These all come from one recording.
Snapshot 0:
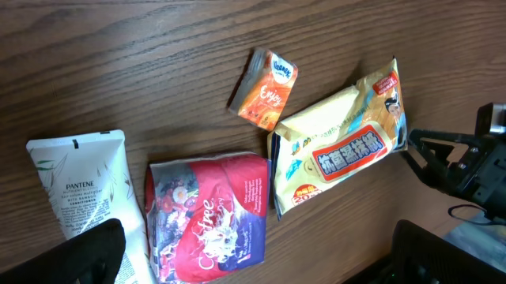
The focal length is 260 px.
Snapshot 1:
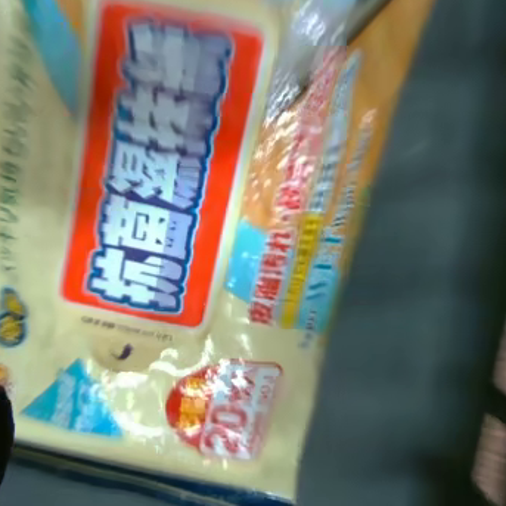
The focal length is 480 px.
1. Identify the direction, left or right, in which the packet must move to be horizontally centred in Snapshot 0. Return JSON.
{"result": "left"}
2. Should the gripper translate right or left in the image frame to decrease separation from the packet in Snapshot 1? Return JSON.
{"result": "left"}
